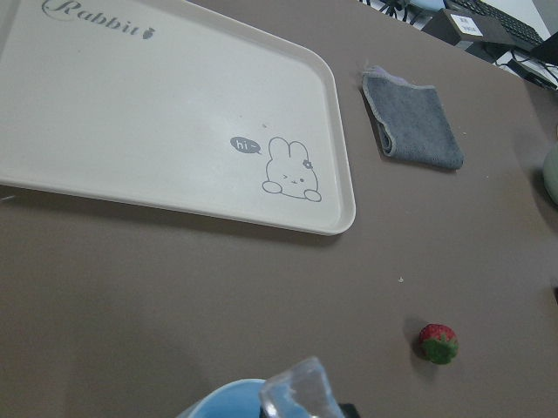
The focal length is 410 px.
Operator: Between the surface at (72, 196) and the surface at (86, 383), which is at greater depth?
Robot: The surface at (72, 196)
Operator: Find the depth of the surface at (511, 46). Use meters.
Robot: About 0.911 m
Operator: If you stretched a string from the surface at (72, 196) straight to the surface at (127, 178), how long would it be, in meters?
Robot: About 0.038 m
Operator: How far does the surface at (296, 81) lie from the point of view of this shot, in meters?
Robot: About 0.428 m
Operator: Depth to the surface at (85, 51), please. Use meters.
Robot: About 0.322 m
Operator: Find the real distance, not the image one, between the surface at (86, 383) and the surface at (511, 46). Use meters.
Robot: About 1.042 m
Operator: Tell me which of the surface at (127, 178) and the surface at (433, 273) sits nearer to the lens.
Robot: The surface at (127, 178)
